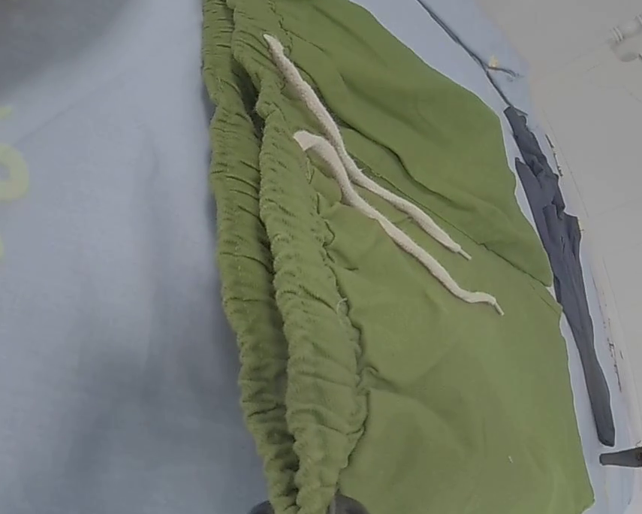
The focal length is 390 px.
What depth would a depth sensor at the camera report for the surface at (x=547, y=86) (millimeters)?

about 1285 millimeters

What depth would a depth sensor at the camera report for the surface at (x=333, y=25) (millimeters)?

about 210 millimeters

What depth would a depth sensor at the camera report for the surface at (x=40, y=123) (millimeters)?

about 112 millimeters

